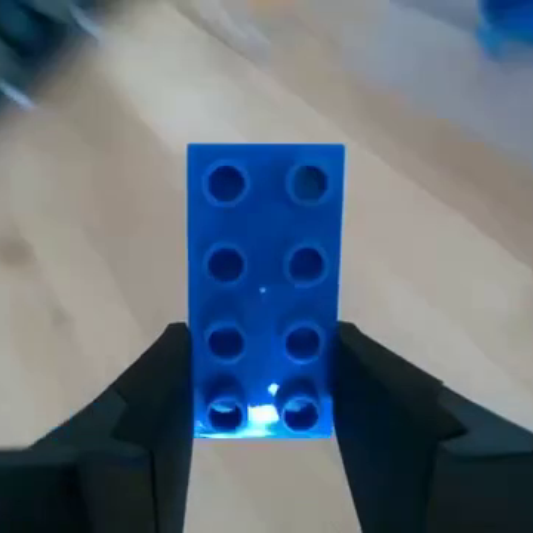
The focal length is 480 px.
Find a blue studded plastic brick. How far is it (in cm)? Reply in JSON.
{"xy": [264, 187], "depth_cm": 9.5}
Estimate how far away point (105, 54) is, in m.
0.43
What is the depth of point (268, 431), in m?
0.10
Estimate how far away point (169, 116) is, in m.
0.37
